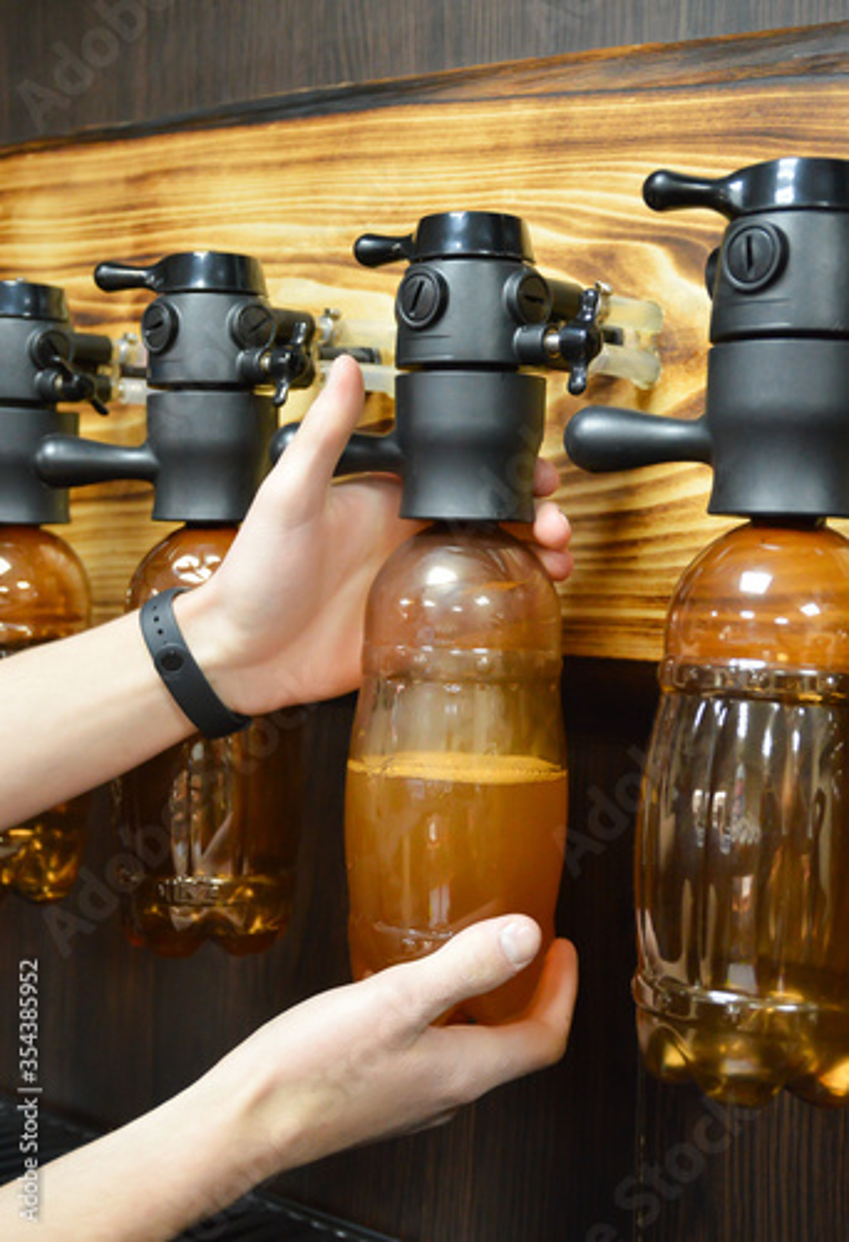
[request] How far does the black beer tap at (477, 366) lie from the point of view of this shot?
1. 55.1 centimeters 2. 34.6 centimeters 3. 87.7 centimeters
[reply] 3
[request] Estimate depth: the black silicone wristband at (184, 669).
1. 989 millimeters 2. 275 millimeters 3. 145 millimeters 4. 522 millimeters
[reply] 1
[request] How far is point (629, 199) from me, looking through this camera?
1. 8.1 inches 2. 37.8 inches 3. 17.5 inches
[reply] 2
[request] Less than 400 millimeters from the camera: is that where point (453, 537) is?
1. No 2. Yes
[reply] 1
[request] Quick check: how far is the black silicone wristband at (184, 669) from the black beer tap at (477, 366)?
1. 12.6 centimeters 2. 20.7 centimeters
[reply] 2
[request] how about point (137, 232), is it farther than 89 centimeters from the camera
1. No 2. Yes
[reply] 2
